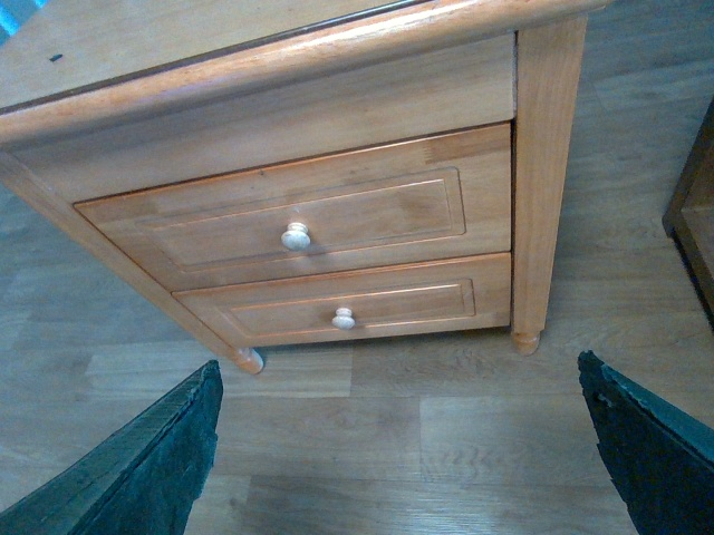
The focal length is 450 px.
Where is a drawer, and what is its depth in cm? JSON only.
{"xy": [464, 292], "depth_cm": 47.7}
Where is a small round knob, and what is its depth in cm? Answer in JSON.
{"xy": [296, 239], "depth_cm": 38.6}
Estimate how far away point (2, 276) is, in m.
1.070
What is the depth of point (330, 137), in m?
0.314
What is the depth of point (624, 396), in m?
0.086
